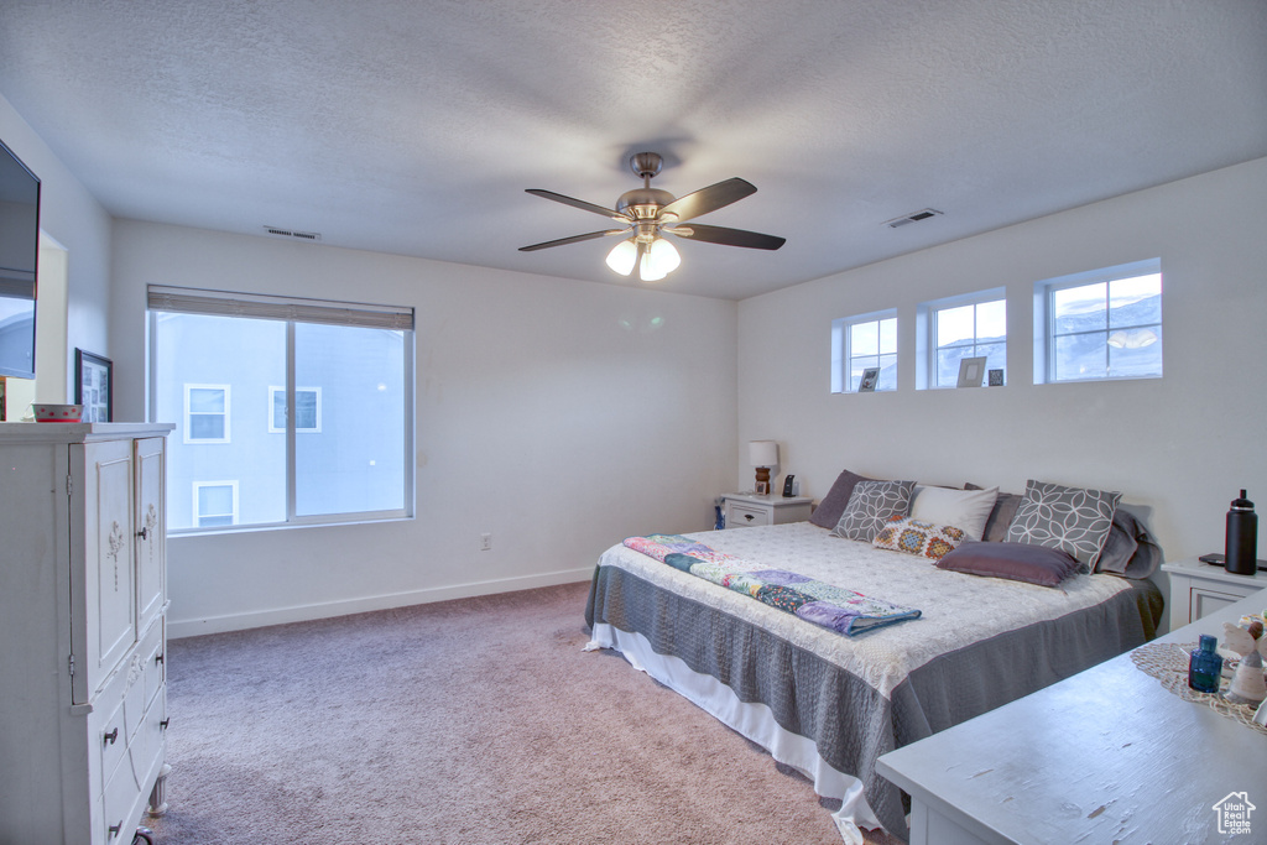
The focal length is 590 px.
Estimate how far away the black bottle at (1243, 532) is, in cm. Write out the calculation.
Endpoints: (1241, 489), (1240, 574)
Real size ≈ 33.3 cm
Apparent size = √((1241 - 1240)² + (574 - 489)²) = 85 px
Distance = focal length × real size / apparent size = 590 × 33.3 / 85 = 231.1 cm
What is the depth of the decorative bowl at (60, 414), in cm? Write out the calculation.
Endpoints: (33, 412), (82, 413)
Real size ≈ 11.5 cm
Apparent size = √((82 - 33)² + (413 - 412)²) = 49 px
Distance = focal length × real size / apparent size = 590 × 11.5 / 49 = 138.5 cm
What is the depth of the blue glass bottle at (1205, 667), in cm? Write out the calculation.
Endpoints: (1210, 635), (1202, 692)
Real size ≈ 11.3 cm
Apparent size = √((1210 - 1202)² + (692 - 635)²) = 58 px
Distance = focal length × real size / apparent size = 590 × 11.3 / 58 = 114.9 cm
